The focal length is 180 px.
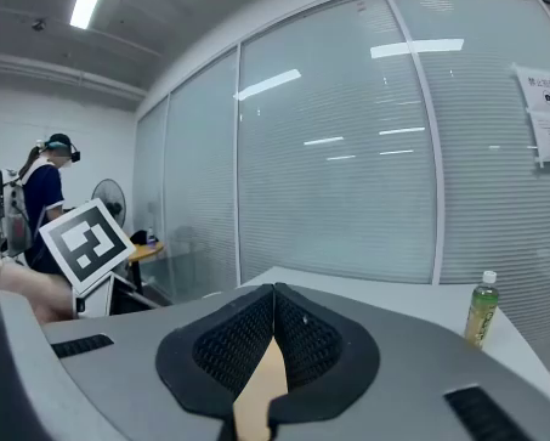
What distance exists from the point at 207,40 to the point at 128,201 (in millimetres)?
2343

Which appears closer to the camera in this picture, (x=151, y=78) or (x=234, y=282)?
(x=234, y=282)

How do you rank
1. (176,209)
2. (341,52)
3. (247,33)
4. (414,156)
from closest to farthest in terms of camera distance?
(414,156) < (341,52) < (247,33) < (176,209)

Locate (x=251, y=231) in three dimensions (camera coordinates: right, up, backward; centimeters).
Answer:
(-14.2, -6.9, -113.7)

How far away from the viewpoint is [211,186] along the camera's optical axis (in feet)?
4.23

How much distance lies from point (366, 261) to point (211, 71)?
1.80m

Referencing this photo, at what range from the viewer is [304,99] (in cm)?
86.0

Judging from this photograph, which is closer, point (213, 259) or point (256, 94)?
point (256, 94)

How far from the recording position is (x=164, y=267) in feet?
6.14

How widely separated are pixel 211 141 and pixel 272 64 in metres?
0.70

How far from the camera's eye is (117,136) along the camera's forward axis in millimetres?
2035

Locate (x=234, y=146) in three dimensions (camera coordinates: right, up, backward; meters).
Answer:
(-0.268, 0.489, -1.137)

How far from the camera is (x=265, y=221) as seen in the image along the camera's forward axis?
3.533 ft

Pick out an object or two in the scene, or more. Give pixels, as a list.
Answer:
- bottle (481, 307)

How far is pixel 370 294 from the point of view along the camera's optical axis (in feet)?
2.23

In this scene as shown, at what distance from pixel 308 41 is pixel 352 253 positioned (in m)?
1.22

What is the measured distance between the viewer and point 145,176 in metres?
1.98

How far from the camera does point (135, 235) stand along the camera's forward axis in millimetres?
1489
